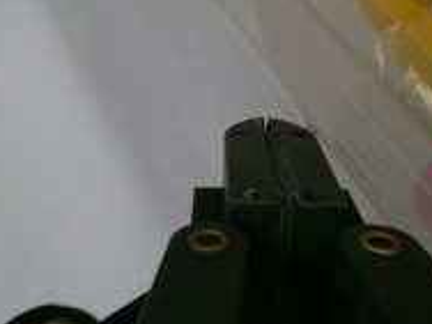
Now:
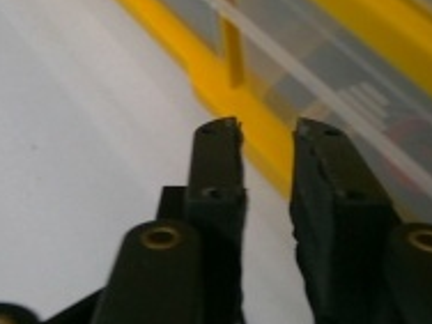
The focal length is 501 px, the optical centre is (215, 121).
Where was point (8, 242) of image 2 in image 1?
[165, 142]
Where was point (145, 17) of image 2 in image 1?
out of view
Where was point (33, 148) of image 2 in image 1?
[190, 55]
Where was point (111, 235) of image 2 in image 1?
hidden
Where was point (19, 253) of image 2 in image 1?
[177, 154]
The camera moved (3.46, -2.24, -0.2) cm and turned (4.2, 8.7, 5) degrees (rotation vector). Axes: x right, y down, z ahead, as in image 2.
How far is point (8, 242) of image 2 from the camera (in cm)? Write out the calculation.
Match in image 1: (165, 142)
Lens distortion: small
With the camera's turn undone = (165, 142) rotated by (-4.2, -8.7, -5) degrees = (90, 188)
Parallax in x = 90 - 8 = 82 px
Pixels from centre = 90 - 215 = -125 px
Depth = (focal length × move right - pixels from centre × move ahead) / parallax = (501 × 3.46 - (-125) × (-0.2)) / 82 = (1733.46 - 25) / 82 = 1708.46 / 82 = 20.8 cm
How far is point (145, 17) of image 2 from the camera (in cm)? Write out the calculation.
Match in image 1: out of view, so can't triangulate
Depth by eye ≈ 22.1 cm
